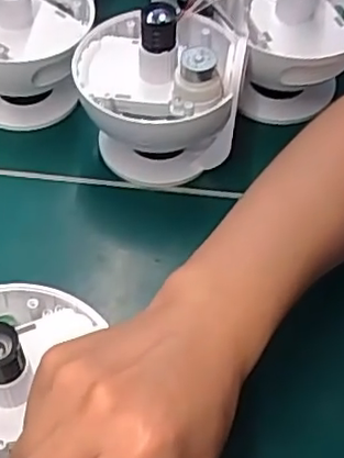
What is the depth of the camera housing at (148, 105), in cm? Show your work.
Edge pixels: (158, 1), (158, 187)
Physical size: about 13.6 cm
Apparent size = 187 - 1 = 186 px
Focal length: about 670 px
Distance from the camera = focal length * physical size / apparent size = 670 * 13.6 / 186 = 49.0 cm
